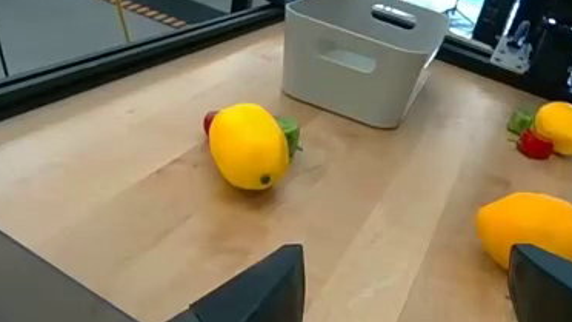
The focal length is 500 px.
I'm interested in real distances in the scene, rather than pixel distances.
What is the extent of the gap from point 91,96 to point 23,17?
2.796 m

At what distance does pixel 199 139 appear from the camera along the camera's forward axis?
40.1cm

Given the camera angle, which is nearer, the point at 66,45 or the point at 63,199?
the point at 63,199

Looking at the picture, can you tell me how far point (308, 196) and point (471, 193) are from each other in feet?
0.472

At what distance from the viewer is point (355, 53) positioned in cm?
44.3

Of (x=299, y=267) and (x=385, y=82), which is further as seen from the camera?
(x=385, y=82)

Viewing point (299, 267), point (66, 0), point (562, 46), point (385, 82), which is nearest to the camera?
point (299, 267)

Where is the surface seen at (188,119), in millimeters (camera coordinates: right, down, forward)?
(-77, -33, 425)

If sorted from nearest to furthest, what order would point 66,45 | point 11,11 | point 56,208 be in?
point 56,208 < point 66,45 < point 11,11

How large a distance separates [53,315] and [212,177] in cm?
16.5

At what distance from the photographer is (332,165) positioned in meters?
0.400

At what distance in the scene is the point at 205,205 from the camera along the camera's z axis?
331 mm

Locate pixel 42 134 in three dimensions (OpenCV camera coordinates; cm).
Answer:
(-16.5, -1.7, 37.0)

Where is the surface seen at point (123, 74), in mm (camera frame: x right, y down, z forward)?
(-141, -76, 474)

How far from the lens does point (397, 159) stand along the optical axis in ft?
1.404

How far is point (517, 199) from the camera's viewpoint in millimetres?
307

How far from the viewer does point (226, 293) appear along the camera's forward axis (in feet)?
0.266

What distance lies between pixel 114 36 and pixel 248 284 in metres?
3.021

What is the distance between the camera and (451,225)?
35.4 cm

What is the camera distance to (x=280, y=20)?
0.703 metres

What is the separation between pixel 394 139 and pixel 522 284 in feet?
1.222

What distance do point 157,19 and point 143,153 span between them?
2.931 metres

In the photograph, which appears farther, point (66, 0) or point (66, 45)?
point (66, 0)
